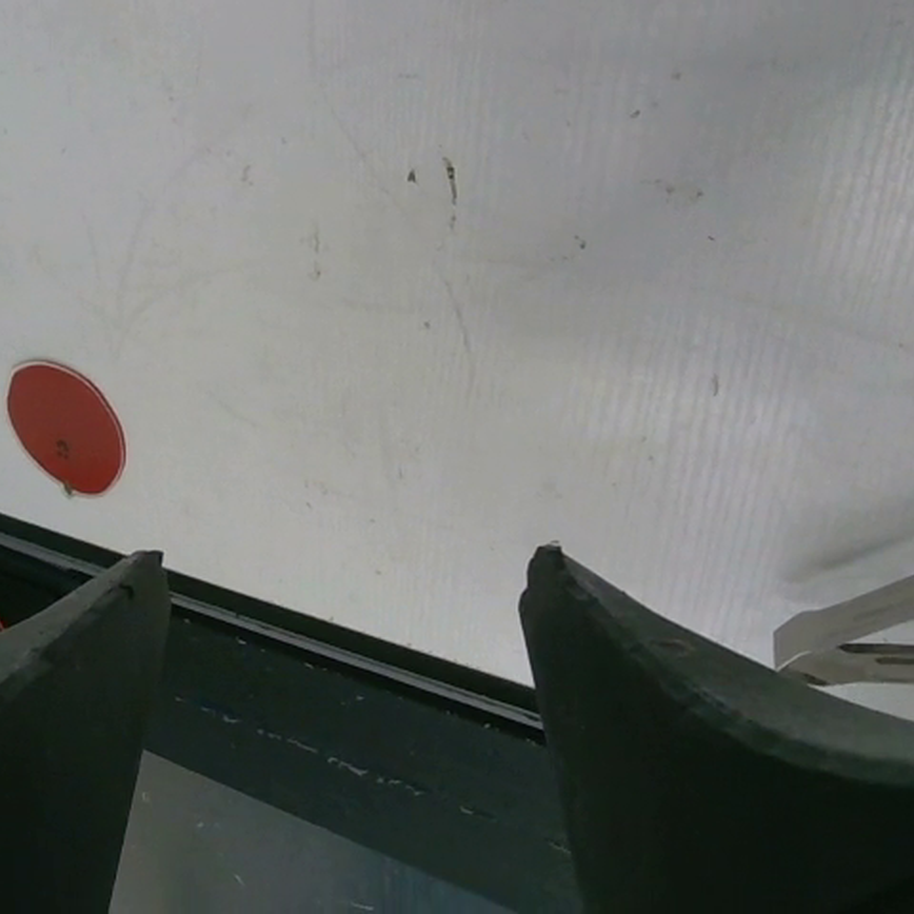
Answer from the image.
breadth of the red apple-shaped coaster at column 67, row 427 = 8.6 centimetres
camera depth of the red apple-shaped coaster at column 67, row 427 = 47.4 centimetres
